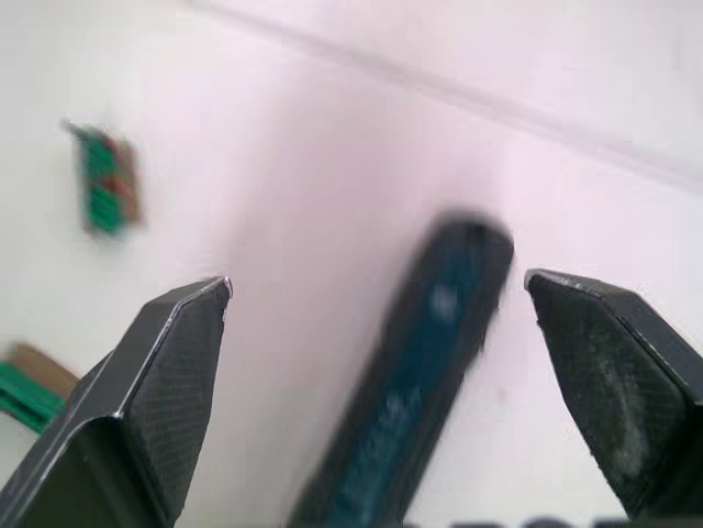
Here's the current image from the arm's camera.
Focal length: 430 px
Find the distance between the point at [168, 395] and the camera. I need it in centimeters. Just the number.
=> 6.8
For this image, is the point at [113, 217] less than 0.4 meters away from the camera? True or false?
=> True
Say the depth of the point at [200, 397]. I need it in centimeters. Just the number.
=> 8.2
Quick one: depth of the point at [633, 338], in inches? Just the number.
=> 2.7
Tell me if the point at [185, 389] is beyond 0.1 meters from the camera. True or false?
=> False
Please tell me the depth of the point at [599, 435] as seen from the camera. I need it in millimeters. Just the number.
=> 76
